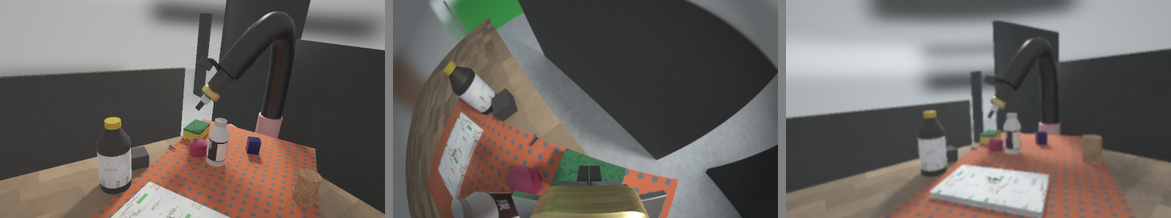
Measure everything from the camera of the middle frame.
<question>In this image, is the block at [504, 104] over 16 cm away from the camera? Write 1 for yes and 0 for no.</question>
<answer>1</answer>
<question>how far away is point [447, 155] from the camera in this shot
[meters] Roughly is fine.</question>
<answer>0.24 m</answer>
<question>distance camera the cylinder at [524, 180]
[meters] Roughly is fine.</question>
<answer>0.17 m</answer>
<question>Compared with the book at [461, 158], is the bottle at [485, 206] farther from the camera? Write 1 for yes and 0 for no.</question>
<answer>0</answer>
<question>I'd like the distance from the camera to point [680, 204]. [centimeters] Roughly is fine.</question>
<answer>71 cm</answer>
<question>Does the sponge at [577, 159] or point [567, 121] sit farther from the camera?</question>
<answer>Point [567, 121]</answer>
